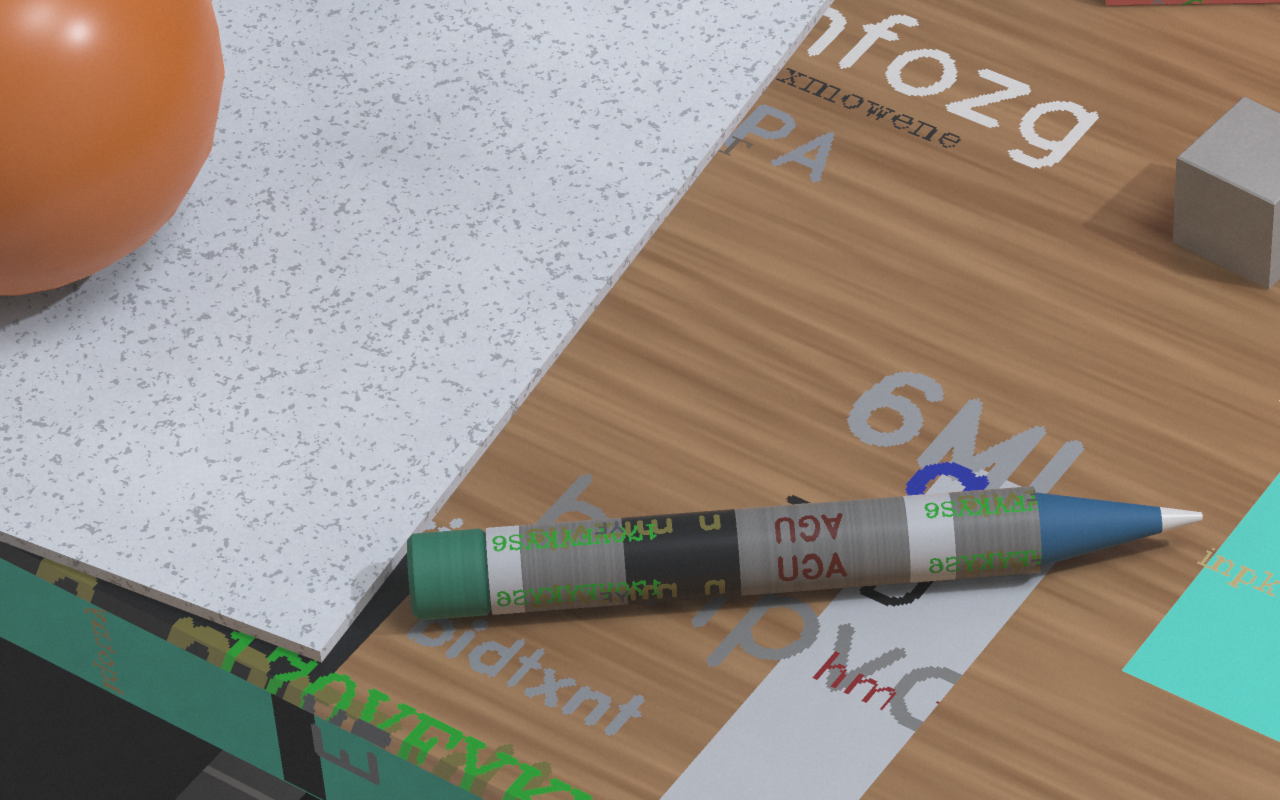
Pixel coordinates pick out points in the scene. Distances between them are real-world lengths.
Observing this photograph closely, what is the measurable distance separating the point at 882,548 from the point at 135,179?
152 mm

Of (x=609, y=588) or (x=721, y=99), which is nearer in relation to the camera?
(x=609, y=588)

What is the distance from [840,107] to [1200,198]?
81 mm

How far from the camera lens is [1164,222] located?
861 mm

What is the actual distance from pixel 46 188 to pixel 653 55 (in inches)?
5.58

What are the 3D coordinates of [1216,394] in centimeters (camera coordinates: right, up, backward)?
(10.4, 0.1, -82.7)

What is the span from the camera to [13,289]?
2.737 ft

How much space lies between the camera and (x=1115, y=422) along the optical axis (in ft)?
2.702

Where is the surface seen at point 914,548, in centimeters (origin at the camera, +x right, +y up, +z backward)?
(4.7, -2.6, -78.7)

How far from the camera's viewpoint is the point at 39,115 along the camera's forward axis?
31.73 inches

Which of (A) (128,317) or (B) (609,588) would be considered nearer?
(B) (609,588)

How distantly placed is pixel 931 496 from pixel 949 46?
139mm

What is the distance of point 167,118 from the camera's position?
2.697ft

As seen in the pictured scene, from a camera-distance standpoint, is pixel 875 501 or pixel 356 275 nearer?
pixel 875 501

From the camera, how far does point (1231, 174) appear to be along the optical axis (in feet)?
2.747

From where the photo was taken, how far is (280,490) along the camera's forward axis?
81.7 centimetres

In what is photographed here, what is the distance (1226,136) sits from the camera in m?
0.845
